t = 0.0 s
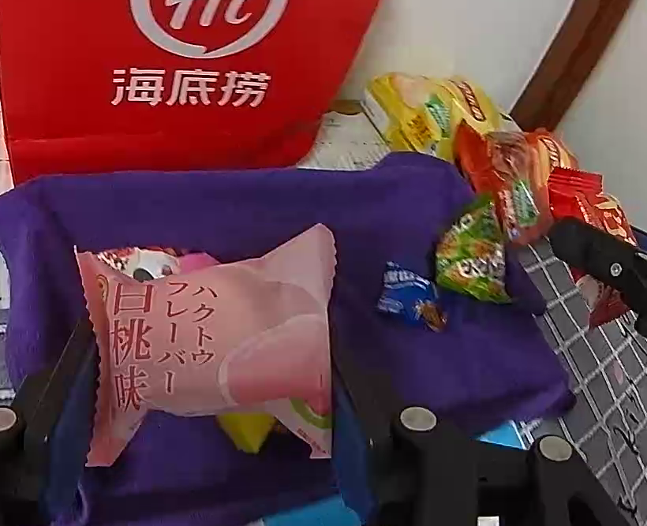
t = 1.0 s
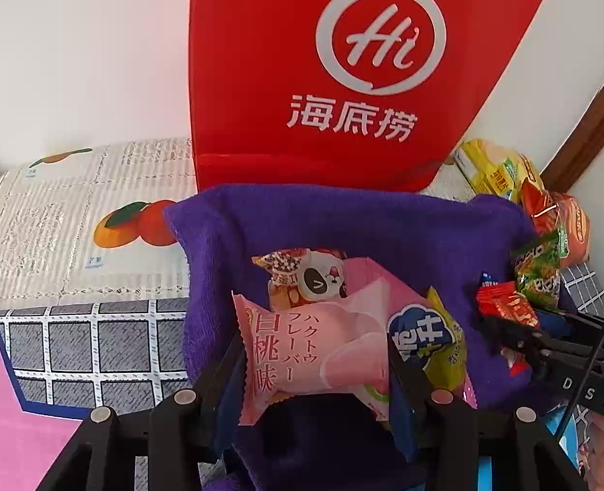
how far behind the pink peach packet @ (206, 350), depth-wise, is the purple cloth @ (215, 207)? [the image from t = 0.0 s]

20.9 cm.

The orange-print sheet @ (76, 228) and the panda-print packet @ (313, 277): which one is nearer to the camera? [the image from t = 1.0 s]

The panda-print packet.

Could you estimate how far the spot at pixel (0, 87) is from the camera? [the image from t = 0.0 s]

20.6 cm.

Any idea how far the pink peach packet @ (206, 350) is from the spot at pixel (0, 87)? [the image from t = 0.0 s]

21.4 cm.

